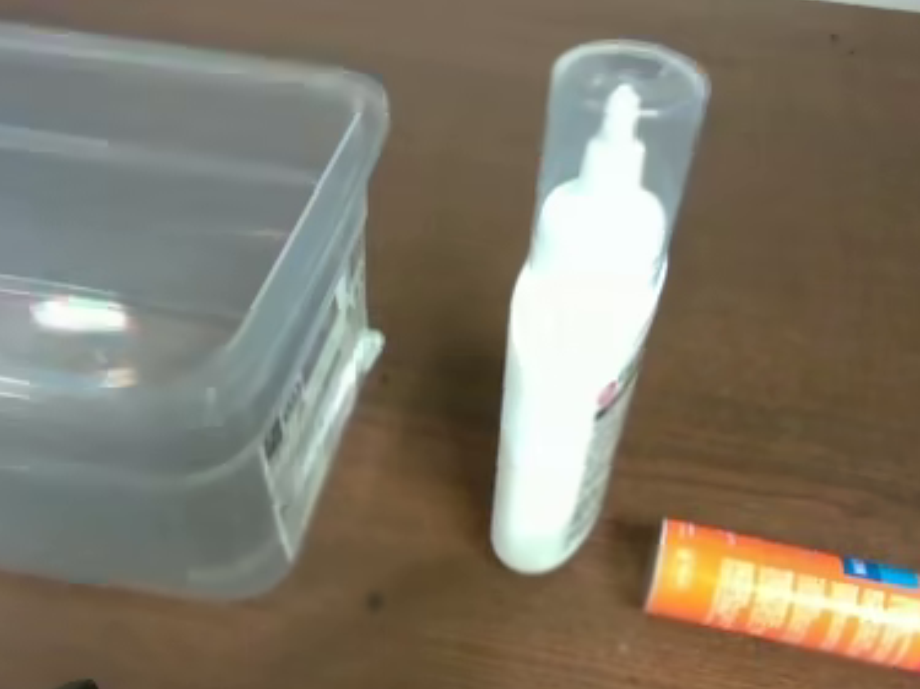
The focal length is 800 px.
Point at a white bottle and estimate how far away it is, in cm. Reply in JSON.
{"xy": [629, 89], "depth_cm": 15.5}
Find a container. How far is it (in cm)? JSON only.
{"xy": [50, 342], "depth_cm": 29.6}
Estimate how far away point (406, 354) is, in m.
0.300
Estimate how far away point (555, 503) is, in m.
0.212
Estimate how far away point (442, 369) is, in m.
0.296
